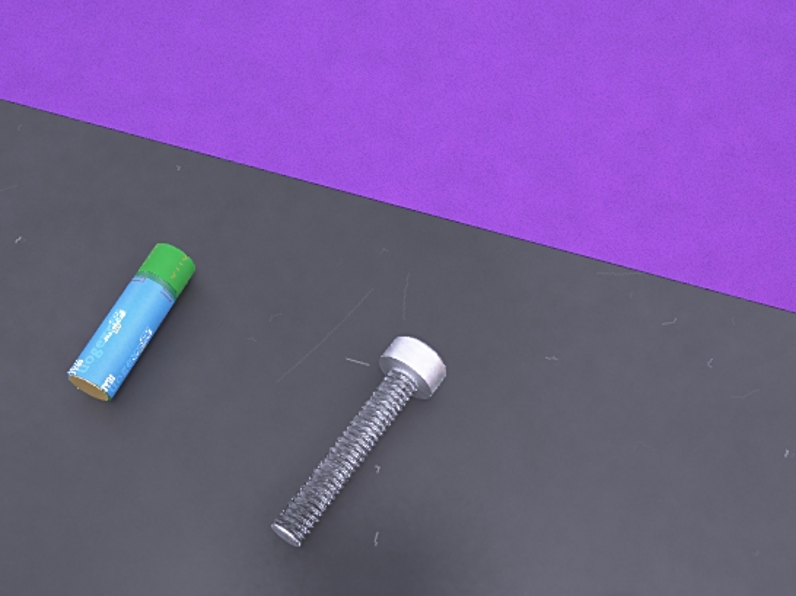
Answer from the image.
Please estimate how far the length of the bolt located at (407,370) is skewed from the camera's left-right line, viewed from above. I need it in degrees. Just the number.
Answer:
56
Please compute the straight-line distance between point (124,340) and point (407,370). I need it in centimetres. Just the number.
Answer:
8
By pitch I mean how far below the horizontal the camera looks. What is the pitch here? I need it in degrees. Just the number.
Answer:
60
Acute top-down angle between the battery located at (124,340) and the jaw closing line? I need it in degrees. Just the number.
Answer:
66
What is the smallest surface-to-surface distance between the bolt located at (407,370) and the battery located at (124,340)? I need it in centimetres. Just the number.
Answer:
6
